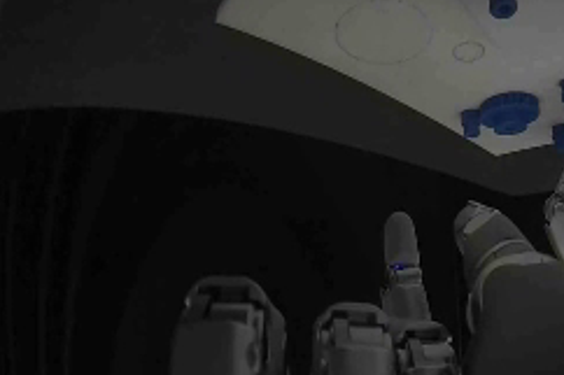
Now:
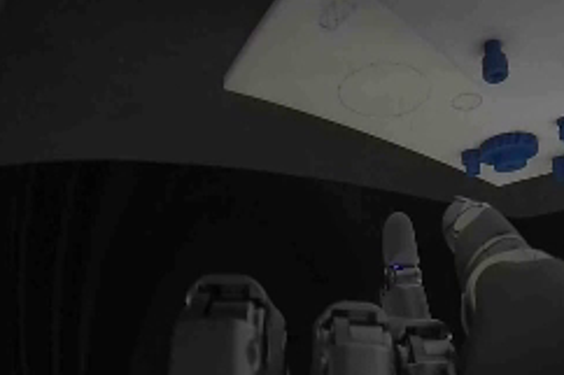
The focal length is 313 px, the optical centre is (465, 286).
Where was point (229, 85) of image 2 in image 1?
[222, 18]
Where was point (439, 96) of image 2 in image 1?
[440, 43]
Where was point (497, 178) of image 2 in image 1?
[496, 144]
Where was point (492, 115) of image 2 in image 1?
[495, 69]
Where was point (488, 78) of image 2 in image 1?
[495, 12]
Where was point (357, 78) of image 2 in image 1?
[356, 16]
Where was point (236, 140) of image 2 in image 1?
[227, 87]
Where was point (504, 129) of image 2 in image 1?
[506, 87]
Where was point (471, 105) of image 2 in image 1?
[474, 56]
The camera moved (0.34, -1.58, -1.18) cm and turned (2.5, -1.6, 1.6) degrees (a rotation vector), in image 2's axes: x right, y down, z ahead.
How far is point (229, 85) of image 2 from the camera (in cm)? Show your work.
Match in image 1: (222, 18)
Lens distortion: too large to triangulate
Depth ≈ 13.9 cm
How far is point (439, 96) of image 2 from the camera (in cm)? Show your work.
Match in image 1: (440, 43)
Lens distortion: too large to triangulate
Depth ≈ 20.6 cm
